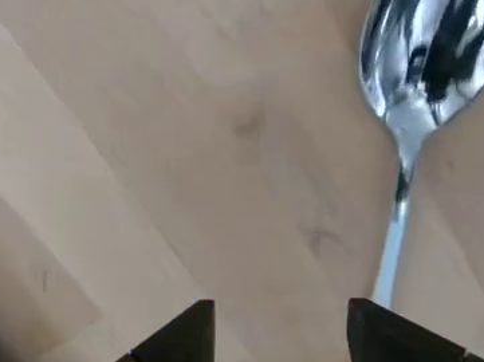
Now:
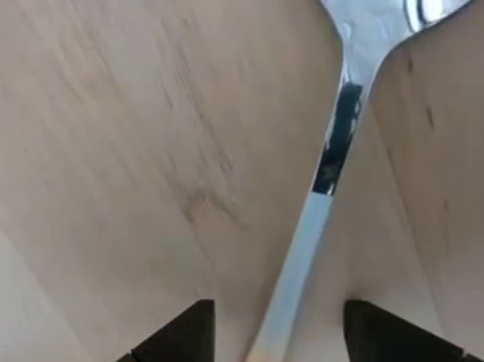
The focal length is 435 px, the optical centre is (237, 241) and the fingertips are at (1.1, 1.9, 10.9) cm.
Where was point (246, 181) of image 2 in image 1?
[346, 220]
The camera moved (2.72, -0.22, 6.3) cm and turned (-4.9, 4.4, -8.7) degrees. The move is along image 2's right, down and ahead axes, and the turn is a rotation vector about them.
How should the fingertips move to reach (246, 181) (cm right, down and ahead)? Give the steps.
In image 1: (346, 220)
Lens distortion: small
With the camera's turn undone = (346, 220) rotated by (4.9, -4.4, 8.7) degrees = (316, 197)
Parallax in x = 316 - 246 = 70 px
Pixels from centre = 316 - 237 = 79 px
Depth = (focal length · move right - pixels from centre · move ahead) / parallax = (435 · 2.72 - 79 · 6.3) / 70 = (1183.2 - 497.7) / 70 = 685.5 / 70 = 9.8 cm
Right of the camera = (x - centre x) · depth / focal length = (246 - 237) · 9.8 / 435 = 0.2 cm
Down from the camera = (y - centre y) · depth / focal length = (181 - 241) · 9.8 / 435 = -1.4 cm
Offset = (right, down, depth) - fingertips = (0.2, -1.4, 9.8) - (1.1, 1.9, 10.9) = (-0.9, -3.3, -1.1) cm
Between the fingers? no
